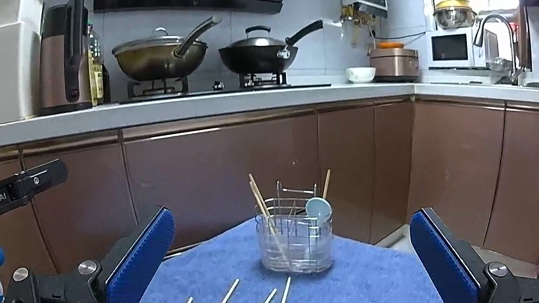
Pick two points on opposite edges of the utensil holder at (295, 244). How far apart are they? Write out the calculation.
Physical size ≈ 14.5 cm
Edge pixels: (256, 234), (333, 236)
Size in the image = √((333 − 256)² + (236 − 234)²) = 77 px
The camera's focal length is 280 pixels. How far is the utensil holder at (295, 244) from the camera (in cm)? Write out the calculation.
Distance = focal length × physical size ÷ size in the image = 280 × 14.5 ÷ 77 = 52.7 cm
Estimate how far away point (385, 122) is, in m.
1.07
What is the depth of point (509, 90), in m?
0.82
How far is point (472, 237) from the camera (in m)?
0.99
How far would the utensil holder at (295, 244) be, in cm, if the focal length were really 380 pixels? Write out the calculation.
Distance = focal length × physical size ÷ size in the image = 380 × 14.5 ÷ 77 = 71.6 cm
